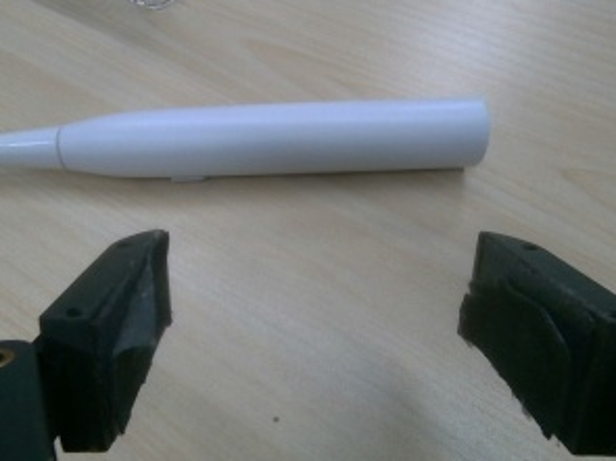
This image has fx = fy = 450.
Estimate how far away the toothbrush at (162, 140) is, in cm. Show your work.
Real span ≈ 2.3 cm
Edges: (162, 111), (164, 175)
Span in pixels = √((164 − 162)² + (175 − 111)²) = 64 px
Depth = focal length × real span ÷ span in pixels = 450 × 2.3 ÷ 64 = 16.2 cm
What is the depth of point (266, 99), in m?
0.19
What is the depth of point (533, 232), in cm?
15.9
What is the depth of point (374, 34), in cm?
21.5
